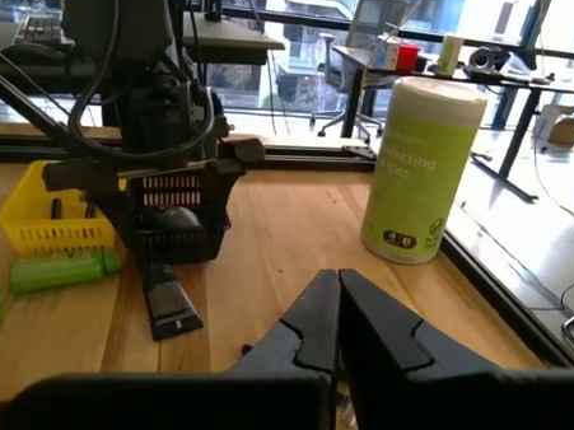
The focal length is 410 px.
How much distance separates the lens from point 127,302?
0.409m

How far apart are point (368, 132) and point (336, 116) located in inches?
12.58

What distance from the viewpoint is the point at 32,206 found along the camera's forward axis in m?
0.481

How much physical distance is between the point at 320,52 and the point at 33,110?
10.282ft

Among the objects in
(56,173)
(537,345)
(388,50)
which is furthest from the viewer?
(388,50)

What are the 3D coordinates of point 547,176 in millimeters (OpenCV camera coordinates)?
(2150, -319, 3285)

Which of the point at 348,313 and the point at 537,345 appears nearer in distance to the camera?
the point at 348,313

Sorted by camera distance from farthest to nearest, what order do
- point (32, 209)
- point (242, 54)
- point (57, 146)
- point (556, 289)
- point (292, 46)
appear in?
1. point (292, 46)
2. point (556, 289)
3. point (242, 54)
4. point (57, 146)
5. point (32, 209)

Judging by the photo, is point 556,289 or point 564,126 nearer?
point 556,289

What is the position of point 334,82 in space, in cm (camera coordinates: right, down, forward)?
(37.8, -106.1, 326.5)

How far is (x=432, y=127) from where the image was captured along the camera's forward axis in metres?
0.432

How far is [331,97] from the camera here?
140.63 inches

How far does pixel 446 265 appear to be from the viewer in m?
0.526

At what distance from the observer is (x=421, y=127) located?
0.436 meters

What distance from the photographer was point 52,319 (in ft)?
1.239

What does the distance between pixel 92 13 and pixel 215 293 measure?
0.277m

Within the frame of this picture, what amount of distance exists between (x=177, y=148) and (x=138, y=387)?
306mm

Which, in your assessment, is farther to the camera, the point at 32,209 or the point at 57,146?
the point at 57,146

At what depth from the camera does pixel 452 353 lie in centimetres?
6.2

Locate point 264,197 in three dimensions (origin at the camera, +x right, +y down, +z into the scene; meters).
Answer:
(-0.034, -0.026, 0.633)

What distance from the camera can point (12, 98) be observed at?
59.5 cm

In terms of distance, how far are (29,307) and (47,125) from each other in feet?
1.112

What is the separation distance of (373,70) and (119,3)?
2.124m
